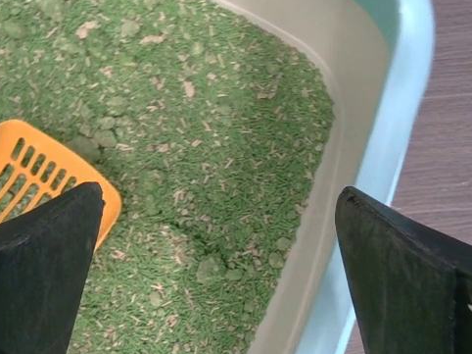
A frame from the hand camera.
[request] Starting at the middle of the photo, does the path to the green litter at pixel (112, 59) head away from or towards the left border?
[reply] Towards.
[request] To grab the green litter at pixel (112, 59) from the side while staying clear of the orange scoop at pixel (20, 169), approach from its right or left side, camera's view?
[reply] Right.
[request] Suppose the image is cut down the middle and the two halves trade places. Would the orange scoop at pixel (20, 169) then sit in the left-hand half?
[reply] No.
